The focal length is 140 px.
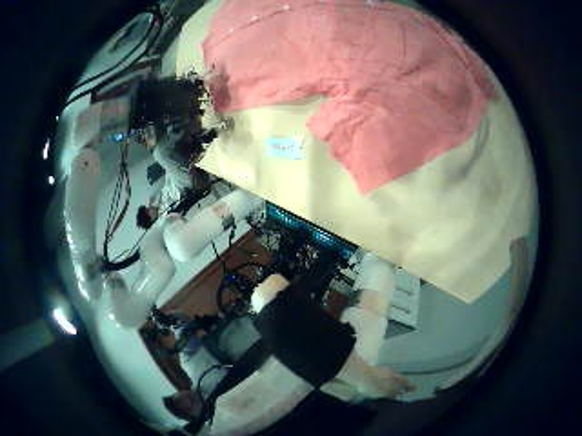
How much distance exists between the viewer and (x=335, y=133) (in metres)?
0.171

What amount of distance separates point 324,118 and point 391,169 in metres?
0.119

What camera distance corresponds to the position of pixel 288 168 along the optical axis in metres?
0.283

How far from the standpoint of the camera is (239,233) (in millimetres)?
1855

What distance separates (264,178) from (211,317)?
27.45 inches

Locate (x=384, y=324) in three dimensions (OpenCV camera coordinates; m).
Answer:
(0.171, 0.193, 0.162)

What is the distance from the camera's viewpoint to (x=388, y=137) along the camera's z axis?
14.1 centimetres

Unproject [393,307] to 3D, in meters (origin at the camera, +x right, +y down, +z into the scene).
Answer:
(0.749, 0.656, 0.673)

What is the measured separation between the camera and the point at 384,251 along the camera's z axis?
246 mm

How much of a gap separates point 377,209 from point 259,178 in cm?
28.7

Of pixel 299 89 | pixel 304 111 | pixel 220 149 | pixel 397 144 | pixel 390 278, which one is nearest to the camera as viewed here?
pixel 397 144

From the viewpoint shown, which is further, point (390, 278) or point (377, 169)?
point (390, 278)

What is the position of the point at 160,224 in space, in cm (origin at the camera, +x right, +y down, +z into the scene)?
(-34.7, 2.7, 29.2)

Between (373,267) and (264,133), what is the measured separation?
0.379m

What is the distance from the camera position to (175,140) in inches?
8.34

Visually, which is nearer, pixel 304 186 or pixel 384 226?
pixel 384 226

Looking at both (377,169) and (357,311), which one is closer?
(377,169)

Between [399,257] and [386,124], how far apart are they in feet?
0.825

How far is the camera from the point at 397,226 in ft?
0.670

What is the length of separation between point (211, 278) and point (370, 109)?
1.806 metres

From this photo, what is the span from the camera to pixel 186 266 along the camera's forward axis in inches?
52.53

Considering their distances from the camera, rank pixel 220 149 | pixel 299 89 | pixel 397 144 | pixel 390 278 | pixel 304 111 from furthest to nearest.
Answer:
pixel 220 149, pixel 390 278, pixel 304 111, pixel 299 89, pixel 397 144

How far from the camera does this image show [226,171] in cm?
43.1
